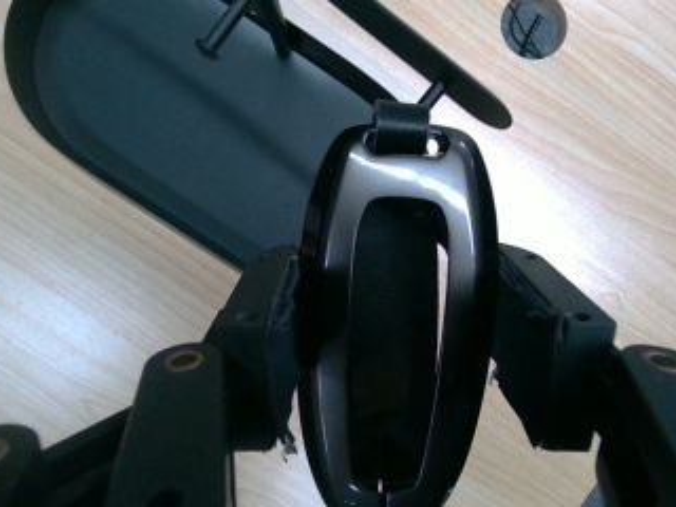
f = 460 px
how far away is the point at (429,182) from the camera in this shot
89 millimeters.
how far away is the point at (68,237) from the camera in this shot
333 millimeters.
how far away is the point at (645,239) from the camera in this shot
345 millimeters.
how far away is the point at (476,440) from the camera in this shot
351 millimeters.
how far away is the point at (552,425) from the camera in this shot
75 millimeters.
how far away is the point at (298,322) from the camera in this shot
92 millimeters.
